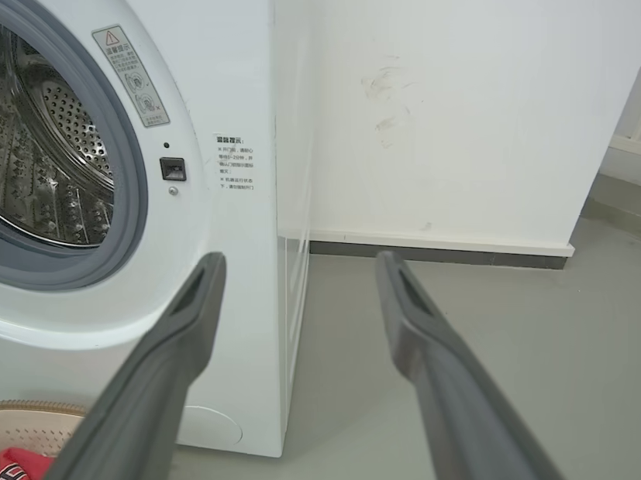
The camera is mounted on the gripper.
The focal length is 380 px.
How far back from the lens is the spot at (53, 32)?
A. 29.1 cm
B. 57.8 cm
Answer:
A
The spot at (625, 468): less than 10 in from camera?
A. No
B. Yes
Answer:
A
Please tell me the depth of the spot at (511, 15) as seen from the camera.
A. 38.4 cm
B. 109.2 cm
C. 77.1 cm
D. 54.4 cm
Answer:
C
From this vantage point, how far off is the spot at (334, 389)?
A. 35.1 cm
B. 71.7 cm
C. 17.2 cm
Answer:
B
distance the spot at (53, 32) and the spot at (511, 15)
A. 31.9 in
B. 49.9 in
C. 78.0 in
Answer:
A
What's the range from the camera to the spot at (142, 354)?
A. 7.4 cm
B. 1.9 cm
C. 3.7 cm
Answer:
A
